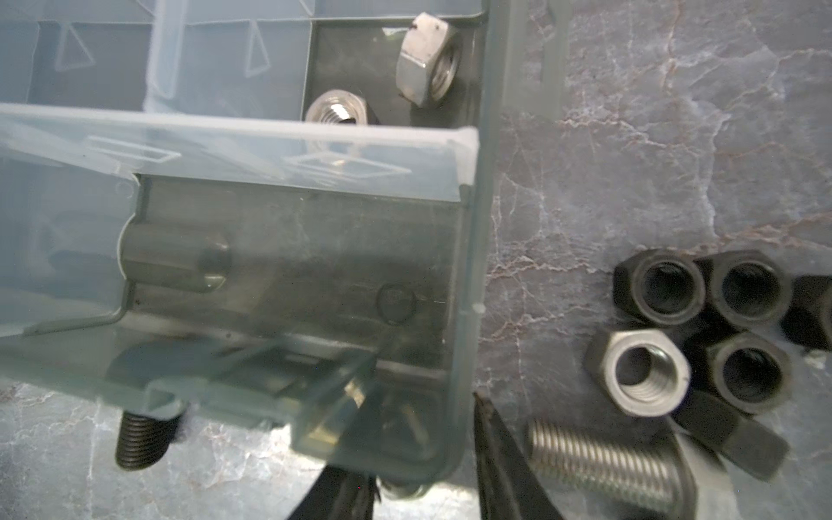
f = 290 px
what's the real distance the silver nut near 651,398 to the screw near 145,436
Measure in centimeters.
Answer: 17.6 centimeters
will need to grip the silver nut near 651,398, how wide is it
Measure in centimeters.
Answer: 2.4 centimeters
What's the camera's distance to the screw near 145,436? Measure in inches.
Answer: 4.3 inches
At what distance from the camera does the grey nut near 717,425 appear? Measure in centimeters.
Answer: 8.0 centimeters
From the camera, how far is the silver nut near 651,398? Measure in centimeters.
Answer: 8.9 centimeters
